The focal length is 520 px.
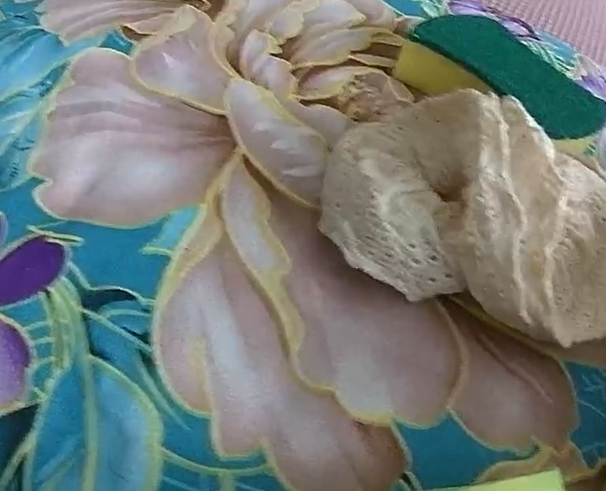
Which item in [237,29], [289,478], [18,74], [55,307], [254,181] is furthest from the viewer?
[237,29]

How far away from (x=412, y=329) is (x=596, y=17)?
42.7cm

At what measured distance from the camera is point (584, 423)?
0.475 ft

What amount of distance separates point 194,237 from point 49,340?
59 mm

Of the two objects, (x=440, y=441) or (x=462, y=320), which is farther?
(x=462, y=320)

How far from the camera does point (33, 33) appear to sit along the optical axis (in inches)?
9.30

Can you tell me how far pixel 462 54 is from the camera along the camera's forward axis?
0.723ft

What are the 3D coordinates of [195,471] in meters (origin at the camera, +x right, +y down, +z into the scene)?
(-0.030, 0.059, 0.126)

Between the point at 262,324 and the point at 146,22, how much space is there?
185mm

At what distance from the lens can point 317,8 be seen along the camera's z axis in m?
0.28

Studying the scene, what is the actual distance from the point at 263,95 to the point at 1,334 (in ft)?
0.47

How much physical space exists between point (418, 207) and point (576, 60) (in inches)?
10.01

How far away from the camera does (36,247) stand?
16.2 cm

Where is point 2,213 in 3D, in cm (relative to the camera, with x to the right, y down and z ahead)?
(-11.1, -1.8, 17.0)

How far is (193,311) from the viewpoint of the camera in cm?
15.6

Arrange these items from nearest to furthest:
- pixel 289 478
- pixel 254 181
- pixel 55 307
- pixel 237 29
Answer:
pixel 289 478 → pixel 55 307 → pixel 254 181 → pixel 237 29

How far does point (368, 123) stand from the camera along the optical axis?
20.2 centimetres

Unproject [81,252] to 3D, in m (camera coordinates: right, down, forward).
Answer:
(-0.074, -0.001, 0.163)

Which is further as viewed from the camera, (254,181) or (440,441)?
(254,181)

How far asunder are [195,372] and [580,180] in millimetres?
146

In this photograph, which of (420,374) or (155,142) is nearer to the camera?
(420,374)

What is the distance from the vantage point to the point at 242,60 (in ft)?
0.77

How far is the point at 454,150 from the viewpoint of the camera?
17.7cm
